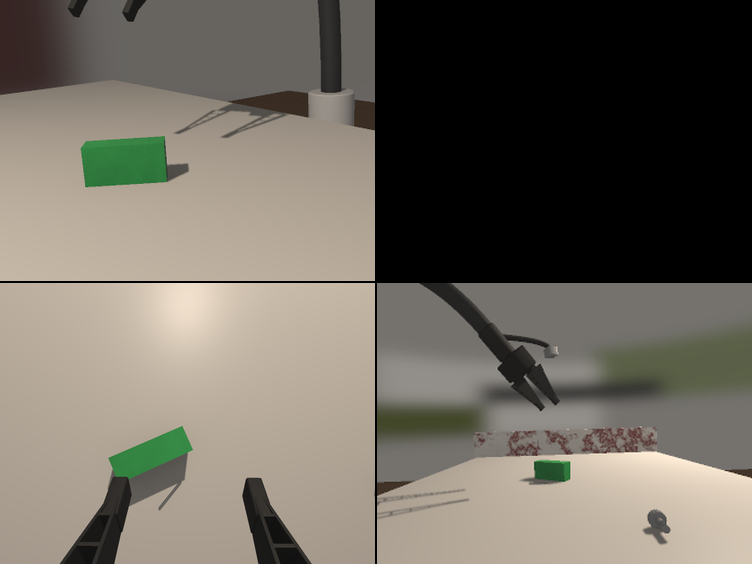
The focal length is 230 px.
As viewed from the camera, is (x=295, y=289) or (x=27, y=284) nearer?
(x=27, y=284)

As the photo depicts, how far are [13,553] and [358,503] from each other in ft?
1.622

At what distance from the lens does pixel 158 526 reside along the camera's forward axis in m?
0.315

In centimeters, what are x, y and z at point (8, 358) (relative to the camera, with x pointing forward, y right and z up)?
(31.7, -24.9, 9.1)

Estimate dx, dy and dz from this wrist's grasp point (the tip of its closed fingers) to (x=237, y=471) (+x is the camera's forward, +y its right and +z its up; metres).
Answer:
(0.204, 0.074, -0.035)

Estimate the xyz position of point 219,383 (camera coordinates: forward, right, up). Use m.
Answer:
(0.349, 0.049, 0.062)

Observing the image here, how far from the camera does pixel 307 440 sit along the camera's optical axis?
356mm

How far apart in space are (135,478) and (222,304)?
302 mm

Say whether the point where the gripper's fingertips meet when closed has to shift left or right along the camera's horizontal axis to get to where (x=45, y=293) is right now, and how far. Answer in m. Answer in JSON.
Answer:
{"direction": "left", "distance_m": 0.208}

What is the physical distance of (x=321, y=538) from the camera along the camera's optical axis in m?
0.341

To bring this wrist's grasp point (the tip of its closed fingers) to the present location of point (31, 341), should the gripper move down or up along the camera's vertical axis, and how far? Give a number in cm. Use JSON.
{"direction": "up", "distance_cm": 15.4}

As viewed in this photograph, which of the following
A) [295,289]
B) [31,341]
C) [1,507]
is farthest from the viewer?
[295,289]

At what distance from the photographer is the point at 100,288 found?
344mm

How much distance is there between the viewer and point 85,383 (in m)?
0.325

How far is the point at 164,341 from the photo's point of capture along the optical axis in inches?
13.64

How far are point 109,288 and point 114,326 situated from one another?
61mm

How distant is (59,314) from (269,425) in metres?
0.353

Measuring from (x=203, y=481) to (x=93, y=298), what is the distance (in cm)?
31.8

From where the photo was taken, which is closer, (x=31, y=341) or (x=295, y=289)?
(x=31, y=341)

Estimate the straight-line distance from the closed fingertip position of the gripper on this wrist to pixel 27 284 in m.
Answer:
0.389

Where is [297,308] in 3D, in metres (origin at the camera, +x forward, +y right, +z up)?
(0.381, 0.185, 0.193)

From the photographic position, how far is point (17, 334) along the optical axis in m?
0.322

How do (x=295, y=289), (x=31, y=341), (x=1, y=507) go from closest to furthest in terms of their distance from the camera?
1. (x=1, y=507)
2. (x=31, y=341)
3. (x=295, y=289)

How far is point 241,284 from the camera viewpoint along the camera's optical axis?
1.225 feet

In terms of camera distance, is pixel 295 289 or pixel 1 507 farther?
pixel 295 289

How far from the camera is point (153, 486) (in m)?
0.320

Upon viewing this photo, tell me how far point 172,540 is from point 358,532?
0.935ft
